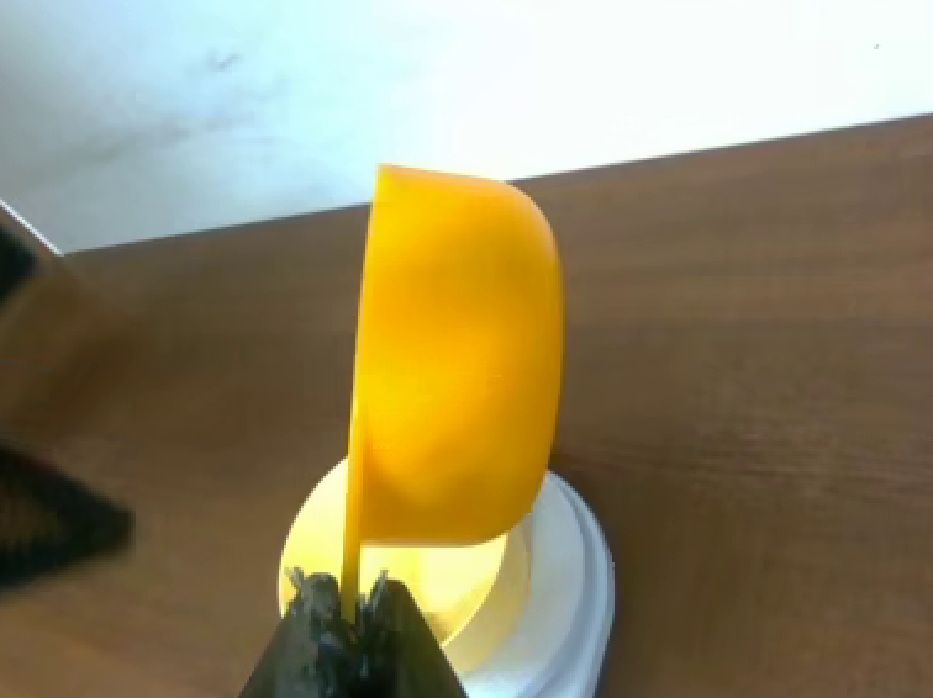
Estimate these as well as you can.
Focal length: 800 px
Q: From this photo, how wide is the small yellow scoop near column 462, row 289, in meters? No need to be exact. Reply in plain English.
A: The real-world width of the small yellow scoop near column 462, row 289 is close to 0.03 meters.
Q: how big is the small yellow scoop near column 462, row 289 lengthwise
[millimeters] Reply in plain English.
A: The physical length of the small yellow scoop near column 462, row 289 comes to roughly 50 millimeters.
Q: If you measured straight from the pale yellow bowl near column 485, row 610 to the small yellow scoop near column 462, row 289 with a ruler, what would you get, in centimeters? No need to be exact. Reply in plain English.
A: The Euclidean distance from the pale yellow bowl near column 485, row 610 to the small yellow scoop near column 462, row 289 measures 25 centimeters.
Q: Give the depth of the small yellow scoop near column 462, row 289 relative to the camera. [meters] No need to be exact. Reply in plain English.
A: The range from the camera to the small yellow scoop near column 462, row 289 is 0.10 meters.
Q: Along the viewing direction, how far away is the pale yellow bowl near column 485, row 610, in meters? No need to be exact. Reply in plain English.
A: The pale yellow bowl near column 485, row 610 sits 0.32 meters from the camera.
